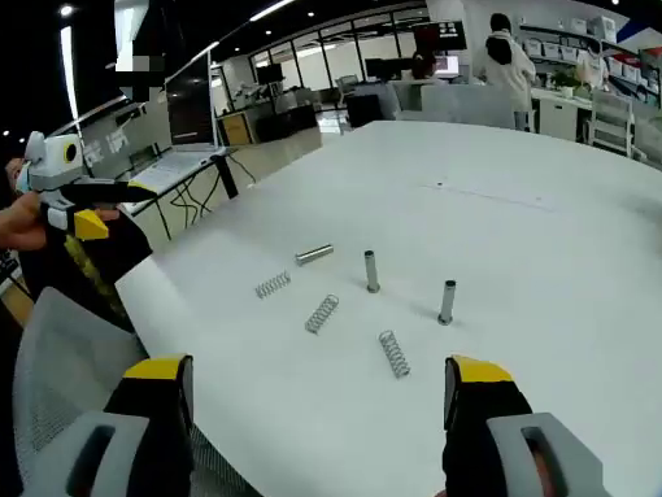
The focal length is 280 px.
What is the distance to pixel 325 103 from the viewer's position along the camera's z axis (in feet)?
17.224

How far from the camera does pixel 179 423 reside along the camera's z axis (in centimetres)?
6.5

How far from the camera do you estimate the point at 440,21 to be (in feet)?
7.780

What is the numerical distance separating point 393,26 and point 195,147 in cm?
579.2

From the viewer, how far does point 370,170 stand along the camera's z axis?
67.7cm

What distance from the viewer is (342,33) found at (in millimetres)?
4602

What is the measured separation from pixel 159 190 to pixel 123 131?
564.0 centimetres

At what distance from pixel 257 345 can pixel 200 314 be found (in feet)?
0.396

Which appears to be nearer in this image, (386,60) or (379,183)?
(379,183)

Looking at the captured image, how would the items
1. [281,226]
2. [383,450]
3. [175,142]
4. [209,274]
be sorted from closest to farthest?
[383,450] → [209,274] → [281,226] → [175,142]

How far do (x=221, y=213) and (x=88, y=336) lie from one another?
0.452 meters

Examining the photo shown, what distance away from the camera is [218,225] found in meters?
0.592

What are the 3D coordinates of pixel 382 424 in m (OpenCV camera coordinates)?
(0.048, 0.157, 0.206)

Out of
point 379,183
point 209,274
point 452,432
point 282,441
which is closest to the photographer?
point 452,432

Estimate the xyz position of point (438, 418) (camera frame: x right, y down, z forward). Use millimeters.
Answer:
(98, 152, 198)

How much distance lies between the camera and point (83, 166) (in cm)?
345.2

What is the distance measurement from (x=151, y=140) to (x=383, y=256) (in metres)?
5.921

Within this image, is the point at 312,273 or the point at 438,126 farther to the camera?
the point at 438,126

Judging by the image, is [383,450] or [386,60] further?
[386,60]

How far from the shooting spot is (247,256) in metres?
0.466

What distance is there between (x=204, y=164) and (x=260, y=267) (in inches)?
11.54

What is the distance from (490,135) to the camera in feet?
2.574

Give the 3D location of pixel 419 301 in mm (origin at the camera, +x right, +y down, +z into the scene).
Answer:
(107, 64, 315)
